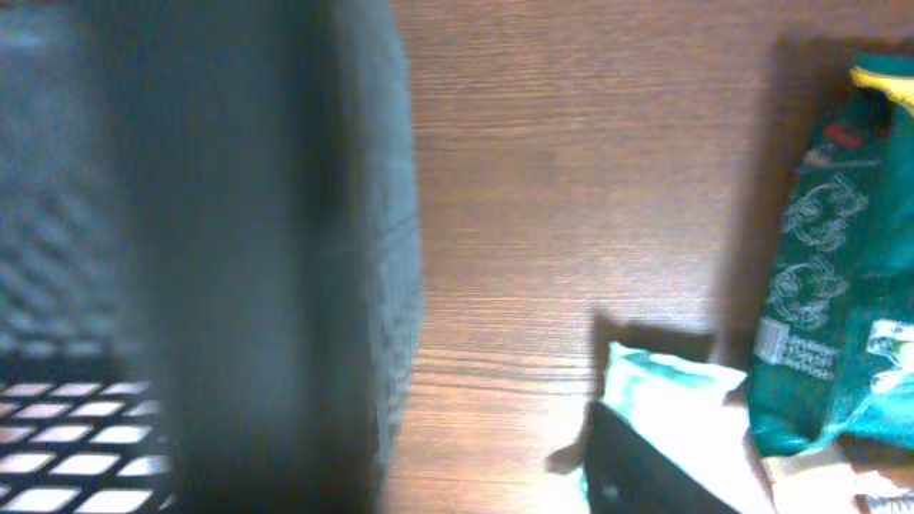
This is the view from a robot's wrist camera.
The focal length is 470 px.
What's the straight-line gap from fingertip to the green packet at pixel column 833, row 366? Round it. 25 cm, roughly.
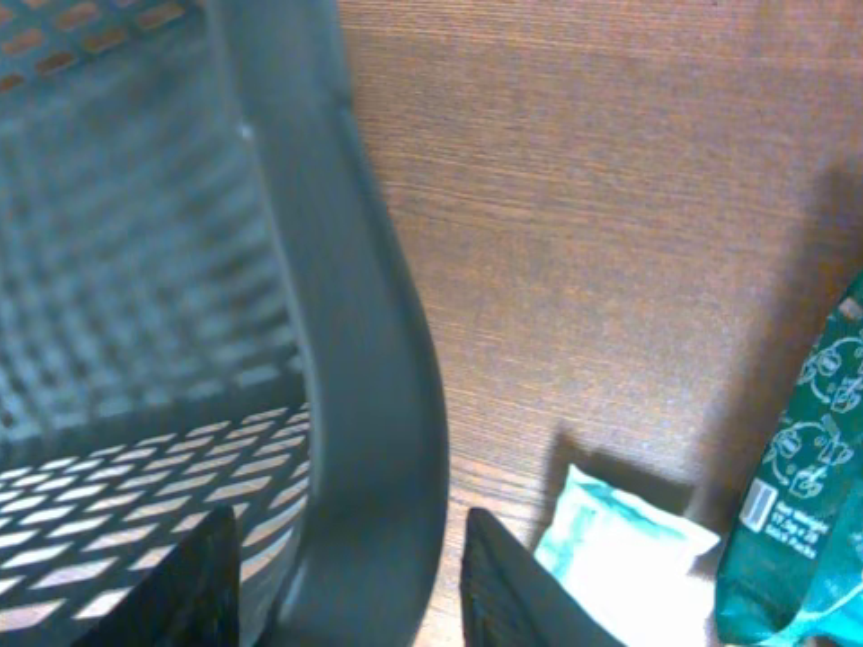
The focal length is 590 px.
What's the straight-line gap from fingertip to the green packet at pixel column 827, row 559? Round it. 27 cm, roughly.
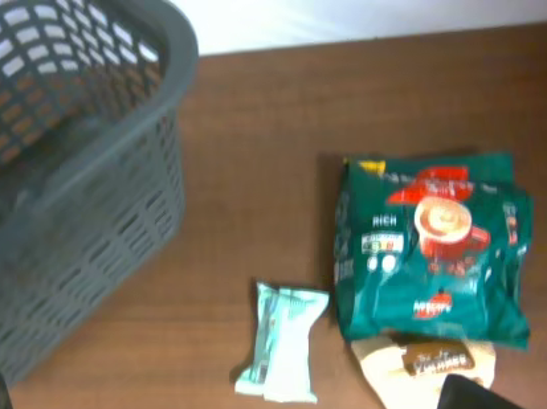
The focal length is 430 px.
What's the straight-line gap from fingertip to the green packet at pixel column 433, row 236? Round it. 41 cm, roughly.
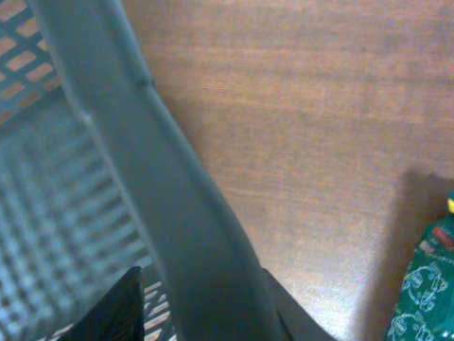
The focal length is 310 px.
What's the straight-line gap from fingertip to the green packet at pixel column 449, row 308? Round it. 25 cm, roughly.
